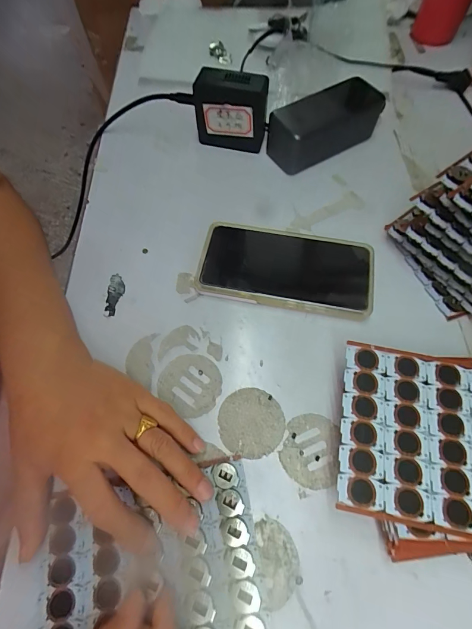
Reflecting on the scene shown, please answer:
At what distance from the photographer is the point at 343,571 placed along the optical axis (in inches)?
9.12

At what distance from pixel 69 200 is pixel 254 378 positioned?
1.482 m

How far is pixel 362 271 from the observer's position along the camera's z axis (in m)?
0.323

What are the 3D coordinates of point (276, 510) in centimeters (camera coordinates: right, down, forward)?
(3.0, 14.5, 24.6)

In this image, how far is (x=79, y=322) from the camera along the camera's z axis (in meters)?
0.311

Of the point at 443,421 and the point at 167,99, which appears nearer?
the point at 443,421

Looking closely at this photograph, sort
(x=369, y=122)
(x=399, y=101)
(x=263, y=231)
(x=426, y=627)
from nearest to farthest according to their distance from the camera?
1. (x=426, y=627)
2. (x=263, y=231)
3. (x=369, y=122)
4. (x=399, y=101)

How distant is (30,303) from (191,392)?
5.85 inches

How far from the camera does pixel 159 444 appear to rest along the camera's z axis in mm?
236

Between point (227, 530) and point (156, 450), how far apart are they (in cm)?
7.6

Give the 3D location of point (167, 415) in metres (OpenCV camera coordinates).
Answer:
(-0.052, 0.077, 0.255)

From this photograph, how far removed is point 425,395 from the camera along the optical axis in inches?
9.65

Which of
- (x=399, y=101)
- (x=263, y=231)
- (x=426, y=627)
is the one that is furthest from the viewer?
(x=399, y=101)

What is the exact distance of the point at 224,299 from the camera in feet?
1.055

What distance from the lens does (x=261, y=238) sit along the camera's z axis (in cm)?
34.4

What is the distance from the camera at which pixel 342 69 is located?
1.611 ft

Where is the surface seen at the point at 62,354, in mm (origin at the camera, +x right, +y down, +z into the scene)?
(-134, 31, 258)

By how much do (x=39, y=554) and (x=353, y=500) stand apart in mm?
218

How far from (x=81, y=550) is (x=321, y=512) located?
0.172m

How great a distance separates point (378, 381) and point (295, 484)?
0.100 metres

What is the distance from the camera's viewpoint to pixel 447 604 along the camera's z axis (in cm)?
22.4

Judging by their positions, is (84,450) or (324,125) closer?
(84,450)

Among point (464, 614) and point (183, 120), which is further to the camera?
point (183, 120)
